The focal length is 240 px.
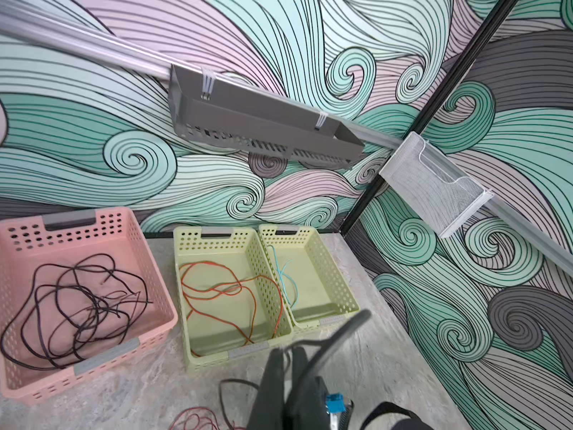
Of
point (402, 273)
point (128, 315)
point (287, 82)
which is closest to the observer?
point (128, 315)

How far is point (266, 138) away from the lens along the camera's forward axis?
427 millimetres

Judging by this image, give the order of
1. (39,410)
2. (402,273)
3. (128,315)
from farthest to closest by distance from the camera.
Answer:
(402,273) → (128,315) → (39,410)

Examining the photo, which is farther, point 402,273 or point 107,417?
point 402,273

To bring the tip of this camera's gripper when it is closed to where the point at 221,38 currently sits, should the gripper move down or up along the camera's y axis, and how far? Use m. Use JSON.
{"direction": "up", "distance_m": 0.350}

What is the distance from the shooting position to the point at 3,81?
14.58 inches

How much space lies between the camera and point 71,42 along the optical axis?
0.35 m

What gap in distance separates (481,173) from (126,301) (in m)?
0.92

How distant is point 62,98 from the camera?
412 mm

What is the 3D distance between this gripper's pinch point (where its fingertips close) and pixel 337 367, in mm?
572

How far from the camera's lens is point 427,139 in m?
0.78

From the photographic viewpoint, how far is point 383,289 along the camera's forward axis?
900 millimetres

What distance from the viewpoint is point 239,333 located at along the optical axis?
1.742 feet

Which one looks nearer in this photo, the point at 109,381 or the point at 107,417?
the point at 107,417

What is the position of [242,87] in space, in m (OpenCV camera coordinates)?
(-0.086, -0.231, 0.478)

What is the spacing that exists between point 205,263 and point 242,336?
19.7 cm

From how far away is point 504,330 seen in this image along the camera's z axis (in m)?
0.61

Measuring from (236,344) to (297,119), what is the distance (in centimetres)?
49.1

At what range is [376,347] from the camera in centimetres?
65.9

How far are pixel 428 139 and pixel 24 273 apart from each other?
105.5cm

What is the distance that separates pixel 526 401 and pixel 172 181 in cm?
100.4

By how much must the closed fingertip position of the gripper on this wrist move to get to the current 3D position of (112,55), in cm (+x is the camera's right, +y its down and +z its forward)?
(-26.5, -28.1, 28.2)

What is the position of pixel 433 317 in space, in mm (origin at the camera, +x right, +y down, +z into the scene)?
(465, 305, 755)

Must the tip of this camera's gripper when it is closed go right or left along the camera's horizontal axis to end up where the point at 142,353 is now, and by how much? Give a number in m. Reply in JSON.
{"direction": "left", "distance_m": 0.264}

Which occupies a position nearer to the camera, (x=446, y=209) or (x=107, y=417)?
(x=107, y=417)

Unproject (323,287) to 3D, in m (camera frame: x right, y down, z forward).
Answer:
(0.113, 0.210, 0.733)

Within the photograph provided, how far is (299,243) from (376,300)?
1.018ft
